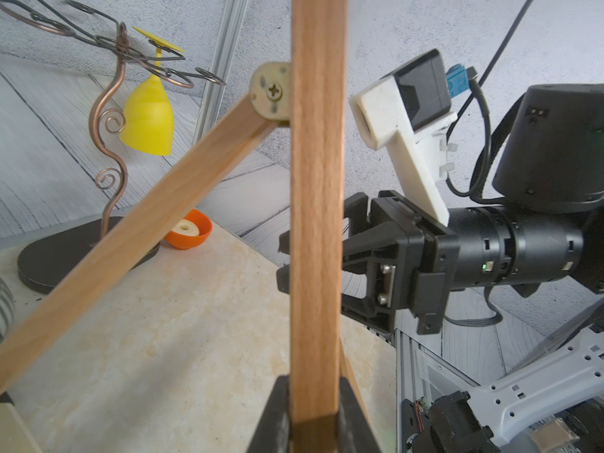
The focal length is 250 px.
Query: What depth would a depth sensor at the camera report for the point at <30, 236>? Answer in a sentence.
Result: The camera is separated from the point at <30, 236> by 0.421 meters.
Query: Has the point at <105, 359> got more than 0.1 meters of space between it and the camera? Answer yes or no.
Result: Yes.
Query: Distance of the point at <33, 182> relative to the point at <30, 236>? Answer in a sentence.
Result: Measured point to point, the point at <30, 236> and the point at <33, 182> are 0.082 meters apart.
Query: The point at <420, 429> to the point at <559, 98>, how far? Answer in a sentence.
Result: The direct distance between the point at <420, 429> and the point at <559, 98> works out to 0.516 meters.
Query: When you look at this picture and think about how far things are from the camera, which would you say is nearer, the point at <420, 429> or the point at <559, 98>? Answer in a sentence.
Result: Comparing the point at <420, 429> and the point at <559, 98>, the smaller distance from the camera belongs to the point at <559, 98>.
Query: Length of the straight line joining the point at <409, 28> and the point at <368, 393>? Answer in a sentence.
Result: In the real scene, the point at <409, 28> and the point at <368, 393> are separated by 0.697 meters, point to point.
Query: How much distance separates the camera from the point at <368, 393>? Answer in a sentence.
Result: The range from the camera to the point at <368, 393> is 0.488 meters.
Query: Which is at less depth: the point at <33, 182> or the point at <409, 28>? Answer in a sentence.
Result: Measured from the camera, the closer of the point at <33, 182> and the point at <409, 28> is the point at <33, 182>.
